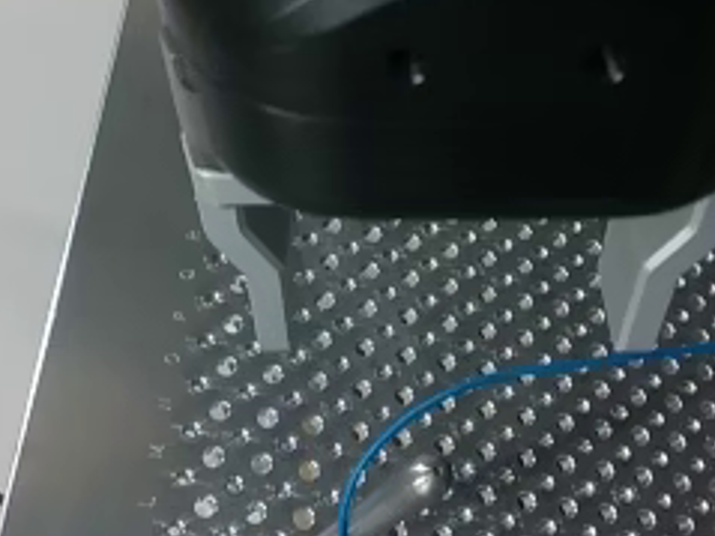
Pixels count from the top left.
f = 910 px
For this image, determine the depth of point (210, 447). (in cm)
36.9 cm from the camera.
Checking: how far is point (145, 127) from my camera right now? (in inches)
17.0 in, roughly.
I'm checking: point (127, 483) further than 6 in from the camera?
Yep
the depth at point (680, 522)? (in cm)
Somewhere near 42.0 cm.
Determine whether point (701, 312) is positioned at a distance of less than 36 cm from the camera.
Nope
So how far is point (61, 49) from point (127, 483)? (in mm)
Looks like 788 mm.
